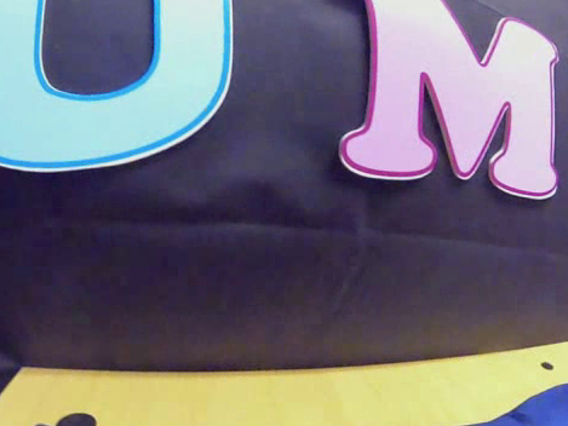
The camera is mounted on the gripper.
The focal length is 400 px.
Query: What's the distance between pixel x=105, y=149 and pixel x=489, y=341?
a) 0.338 meters b) 0.172 meters c) 0.661 meters
Result: c
Query: What's the camera depth reading for pixel x=495, y=113?
a) 0.429 meters b) 0.301 meters
Result: a
Query: Range to pixel x=235, y=29?
a) 0.181 meters b) 0.342 meters
Result: b
Query: Where along the depth axis is pixel x=302, y=145, counting from the camera?
a) 0.241 meters b) 0.092 meters c) 0.389 meters d) 0.149 meters
Result: c
Query: Report the depth value at pixel x=24, y=97.
a) 0.296 meters b) 0.139 meters c) 0.632 meters
Result: a
